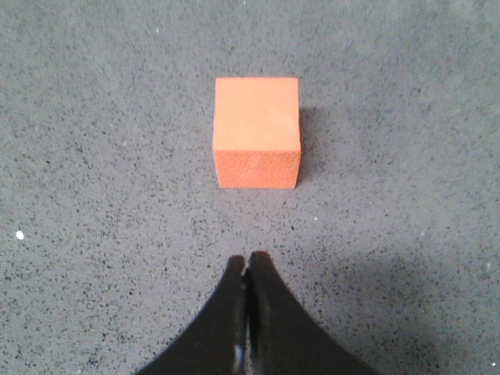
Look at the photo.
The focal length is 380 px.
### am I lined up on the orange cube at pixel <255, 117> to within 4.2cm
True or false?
True

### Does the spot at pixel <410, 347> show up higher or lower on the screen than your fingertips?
Lower

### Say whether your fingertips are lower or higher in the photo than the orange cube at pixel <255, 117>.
Lower

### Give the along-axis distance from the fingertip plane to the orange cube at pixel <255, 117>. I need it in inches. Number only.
6.4

